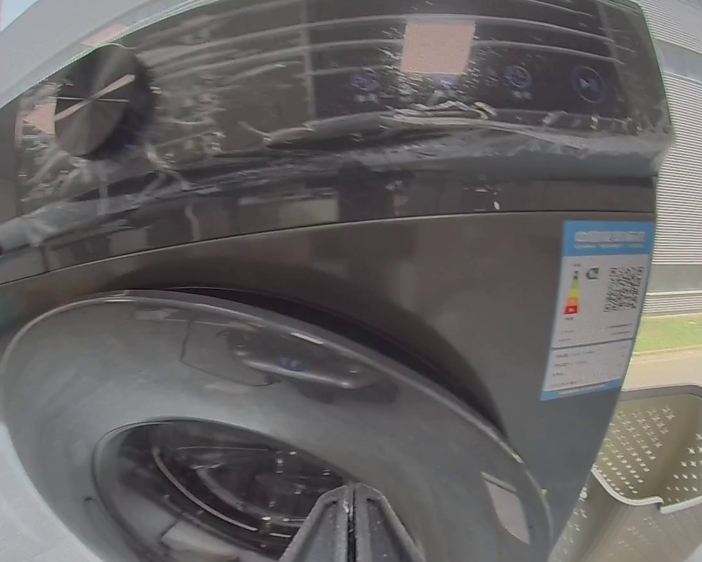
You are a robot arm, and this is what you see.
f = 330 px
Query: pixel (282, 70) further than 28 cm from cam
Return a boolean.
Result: False
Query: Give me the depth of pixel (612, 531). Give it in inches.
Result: 12.6 in
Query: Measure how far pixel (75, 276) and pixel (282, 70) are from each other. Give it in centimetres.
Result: 17.4 cm
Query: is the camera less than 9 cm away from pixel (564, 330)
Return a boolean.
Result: False
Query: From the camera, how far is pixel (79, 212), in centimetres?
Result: 15.4 cm
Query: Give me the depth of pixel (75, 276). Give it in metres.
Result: 0.174 m
